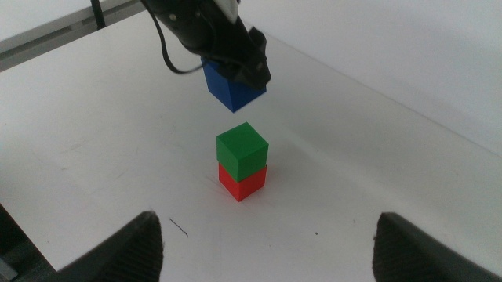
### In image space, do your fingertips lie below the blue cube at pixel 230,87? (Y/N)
Y

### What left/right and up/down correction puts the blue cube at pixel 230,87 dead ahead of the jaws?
left 2.8 centimetres, then up 0.1 centimetres

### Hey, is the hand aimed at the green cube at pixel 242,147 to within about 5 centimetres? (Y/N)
N

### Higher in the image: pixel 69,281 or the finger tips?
the finger tips

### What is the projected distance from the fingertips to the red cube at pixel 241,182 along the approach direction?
33.5 centimetres

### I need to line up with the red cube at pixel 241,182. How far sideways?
left 1.9 centimetres

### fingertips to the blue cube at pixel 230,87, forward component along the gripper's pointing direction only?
25.6 centimetres

